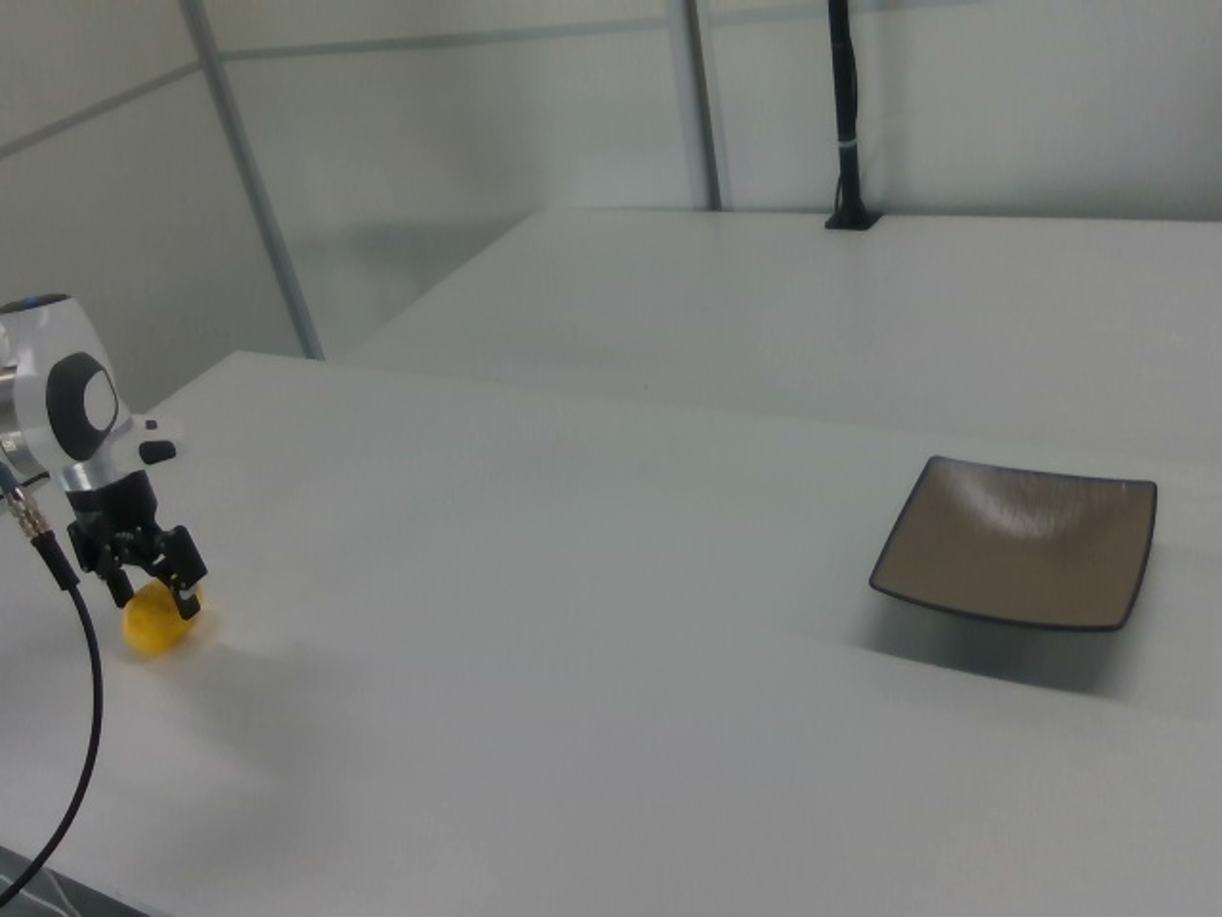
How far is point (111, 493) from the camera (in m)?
1.117
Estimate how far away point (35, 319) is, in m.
1.023
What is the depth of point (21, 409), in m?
0.968
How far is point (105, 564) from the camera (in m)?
1.190
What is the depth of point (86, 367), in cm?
102.4
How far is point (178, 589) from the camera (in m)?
1.177
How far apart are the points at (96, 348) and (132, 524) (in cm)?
17.8
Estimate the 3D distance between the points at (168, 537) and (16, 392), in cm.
22.5
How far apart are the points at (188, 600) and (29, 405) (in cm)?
29.0
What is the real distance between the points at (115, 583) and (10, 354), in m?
0.313
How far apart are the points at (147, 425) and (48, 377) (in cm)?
15.8
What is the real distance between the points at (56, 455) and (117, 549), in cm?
21.2
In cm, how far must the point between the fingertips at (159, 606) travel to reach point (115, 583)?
5.2
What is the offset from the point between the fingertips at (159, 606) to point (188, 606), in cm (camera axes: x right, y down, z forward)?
4.3, -0.5, -3.5
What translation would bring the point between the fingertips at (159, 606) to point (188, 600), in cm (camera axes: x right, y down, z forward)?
4.4, -1.1, -3.9
